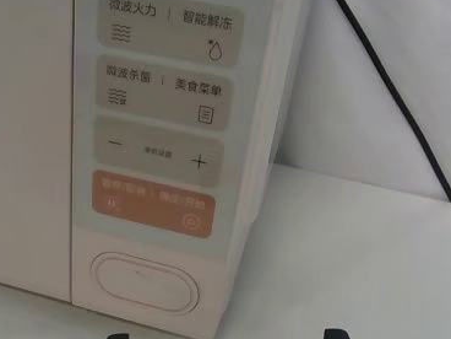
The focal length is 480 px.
Query: Whats the length of the button near (129, 278)
(in millimeters) Format: JSON
Result: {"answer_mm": 56}
